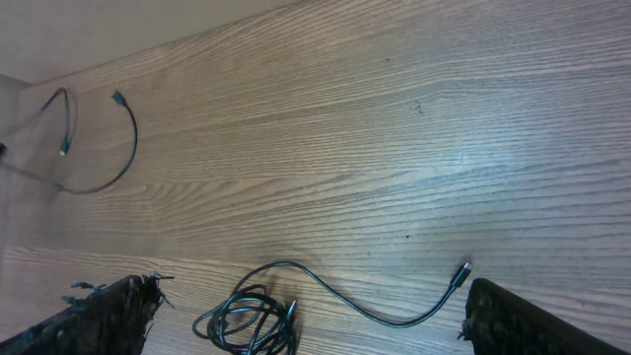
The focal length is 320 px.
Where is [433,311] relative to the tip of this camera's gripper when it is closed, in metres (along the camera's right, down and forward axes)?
(0.131, 0.113, 0.252)

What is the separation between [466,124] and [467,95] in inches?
1.32

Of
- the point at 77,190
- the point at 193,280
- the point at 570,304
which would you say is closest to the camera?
the point at 570,304

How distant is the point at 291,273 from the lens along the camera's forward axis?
1.391 feet

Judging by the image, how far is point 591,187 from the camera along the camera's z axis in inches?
11.87

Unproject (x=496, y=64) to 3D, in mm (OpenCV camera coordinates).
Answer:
(200, -121, 346)

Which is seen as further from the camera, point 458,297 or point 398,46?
point 398,46

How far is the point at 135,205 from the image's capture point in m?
0.565

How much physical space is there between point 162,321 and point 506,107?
0.571 metres

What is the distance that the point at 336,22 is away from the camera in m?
0.433

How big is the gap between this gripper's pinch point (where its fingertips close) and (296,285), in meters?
0.343

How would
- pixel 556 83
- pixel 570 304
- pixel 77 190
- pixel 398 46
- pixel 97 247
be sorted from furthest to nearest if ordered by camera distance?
pixel 77 190
pixel 97 247
pixel 398 46
pixel 556 83
pixel 570 304

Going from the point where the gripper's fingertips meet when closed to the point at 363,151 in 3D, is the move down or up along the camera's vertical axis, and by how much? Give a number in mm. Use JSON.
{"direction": "up", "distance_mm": 65}

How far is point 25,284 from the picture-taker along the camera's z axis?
2.258ft

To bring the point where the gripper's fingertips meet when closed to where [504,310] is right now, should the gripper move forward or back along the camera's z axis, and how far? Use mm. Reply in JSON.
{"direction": "back", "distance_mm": 18}

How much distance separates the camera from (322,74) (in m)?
0.434

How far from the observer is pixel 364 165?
397 millimetres

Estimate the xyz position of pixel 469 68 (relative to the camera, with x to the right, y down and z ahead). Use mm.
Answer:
(176, -120, 357)

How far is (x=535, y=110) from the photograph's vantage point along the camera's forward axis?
1.071 feet

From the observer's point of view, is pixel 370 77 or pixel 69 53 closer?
pixel 370 77

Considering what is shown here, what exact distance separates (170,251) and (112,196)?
0.591ft

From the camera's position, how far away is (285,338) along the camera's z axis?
398 millimetres

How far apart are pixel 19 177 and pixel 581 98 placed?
104.7 centimetres

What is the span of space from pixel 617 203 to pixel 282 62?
41.3cm

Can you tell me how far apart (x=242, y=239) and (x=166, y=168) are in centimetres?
19.7

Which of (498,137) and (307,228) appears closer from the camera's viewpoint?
(498,137)

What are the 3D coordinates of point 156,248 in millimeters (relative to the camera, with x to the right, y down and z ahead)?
(-262, 121, 533)
